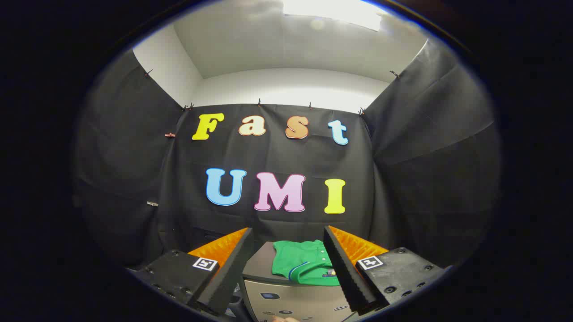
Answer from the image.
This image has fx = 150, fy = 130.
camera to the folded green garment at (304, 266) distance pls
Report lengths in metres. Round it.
0.32
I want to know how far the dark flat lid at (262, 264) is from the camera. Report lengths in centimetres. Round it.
35
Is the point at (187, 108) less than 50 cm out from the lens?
No
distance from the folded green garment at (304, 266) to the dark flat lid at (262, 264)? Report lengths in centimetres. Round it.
14
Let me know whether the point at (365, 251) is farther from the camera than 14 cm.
No
